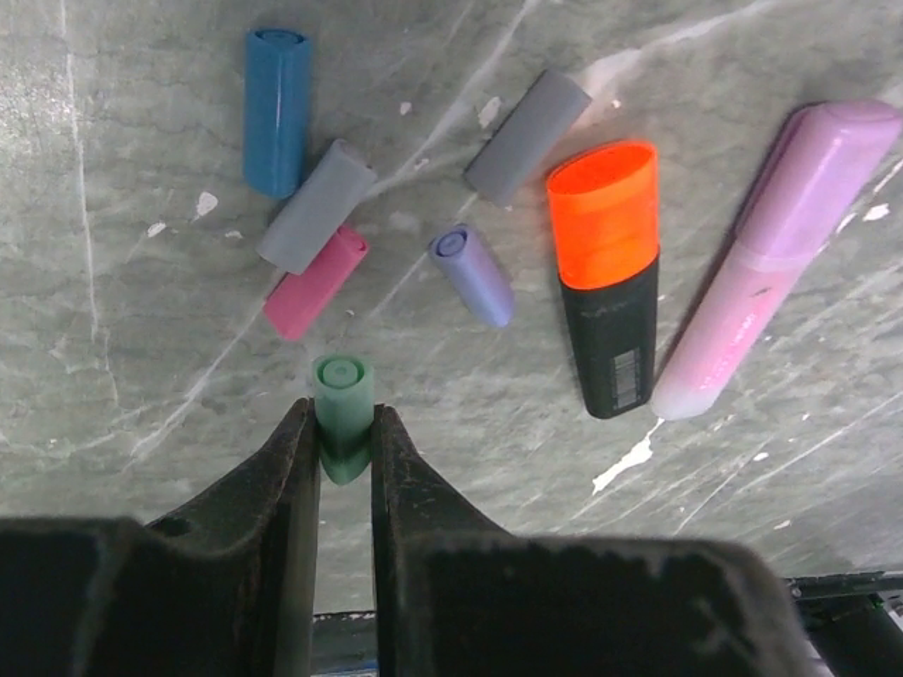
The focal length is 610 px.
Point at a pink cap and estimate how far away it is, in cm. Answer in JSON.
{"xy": [301, 296], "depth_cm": 15.0}
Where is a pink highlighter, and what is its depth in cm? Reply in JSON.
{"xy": [837, 140], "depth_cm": 14.5}
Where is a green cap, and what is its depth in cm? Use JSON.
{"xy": [342, 374], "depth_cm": 11.9}
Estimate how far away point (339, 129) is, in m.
0.13
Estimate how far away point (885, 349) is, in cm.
25.2
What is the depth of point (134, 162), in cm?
12.7
